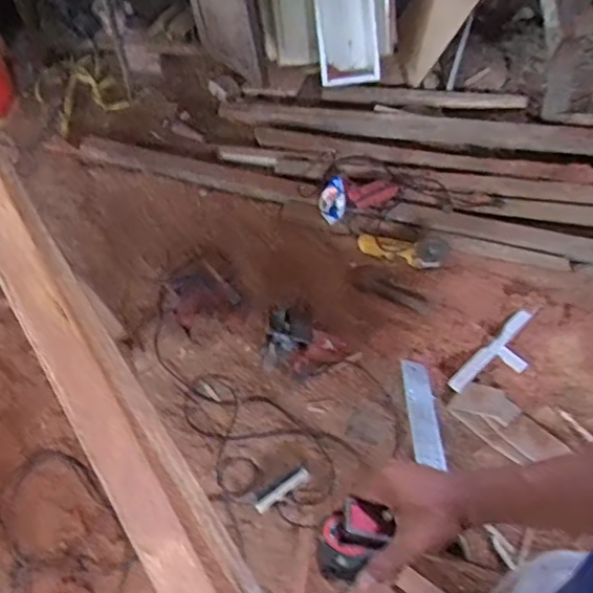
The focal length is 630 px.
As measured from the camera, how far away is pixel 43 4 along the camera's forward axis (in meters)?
2.354

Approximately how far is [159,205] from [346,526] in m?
1.661

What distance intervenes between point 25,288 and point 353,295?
1.107m

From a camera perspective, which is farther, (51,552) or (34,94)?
(34,94)

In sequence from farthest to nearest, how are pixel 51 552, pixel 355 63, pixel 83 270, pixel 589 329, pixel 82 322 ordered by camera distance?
pixel 355 63 → pixel 83 270 → pixel 589 329 → pixel 51 552 → pixel 82 322

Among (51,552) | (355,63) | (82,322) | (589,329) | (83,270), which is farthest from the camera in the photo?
(355,63)

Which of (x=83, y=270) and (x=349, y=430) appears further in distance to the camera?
(x=83, y=270)

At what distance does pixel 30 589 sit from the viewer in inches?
60.02

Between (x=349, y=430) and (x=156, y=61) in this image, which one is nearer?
(x=349, y=430)

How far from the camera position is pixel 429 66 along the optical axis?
2.382 metres

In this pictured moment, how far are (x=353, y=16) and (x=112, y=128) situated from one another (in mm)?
1062

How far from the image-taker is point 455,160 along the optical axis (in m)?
2.230

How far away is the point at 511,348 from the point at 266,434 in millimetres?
730

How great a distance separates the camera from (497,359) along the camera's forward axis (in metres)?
1.767

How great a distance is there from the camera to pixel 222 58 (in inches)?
92.26

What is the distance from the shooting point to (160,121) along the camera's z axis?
2.525 metres

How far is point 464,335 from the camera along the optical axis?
70.53 inches

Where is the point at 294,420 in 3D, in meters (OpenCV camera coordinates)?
(-0.004, 0.347, 1.755)

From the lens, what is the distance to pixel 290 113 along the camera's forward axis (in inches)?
90.15

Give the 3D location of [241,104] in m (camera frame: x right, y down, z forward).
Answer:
(-0.213, -0.744, 2.431)

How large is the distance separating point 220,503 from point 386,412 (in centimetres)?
49.6

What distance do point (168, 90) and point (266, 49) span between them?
42.0cm

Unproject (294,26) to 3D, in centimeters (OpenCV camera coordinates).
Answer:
(-0.6, -98.3, 228.9)
